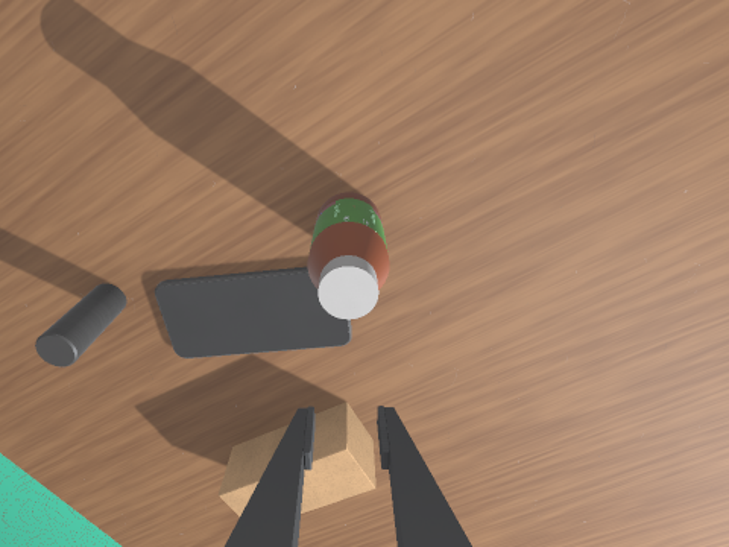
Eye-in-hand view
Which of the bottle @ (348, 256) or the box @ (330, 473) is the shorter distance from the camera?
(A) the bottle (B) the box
A
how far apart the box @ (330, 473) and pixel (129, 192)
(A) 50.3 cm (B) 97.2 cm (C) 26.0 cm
C
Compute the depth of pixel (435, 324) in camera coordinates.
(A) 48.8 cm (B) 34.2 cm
B
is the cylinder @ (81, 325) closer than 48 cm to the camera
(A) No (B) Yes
B
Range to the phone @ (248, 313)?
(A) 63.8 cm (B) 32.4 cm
B
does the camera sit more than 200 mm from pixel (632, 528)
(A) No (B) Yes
B
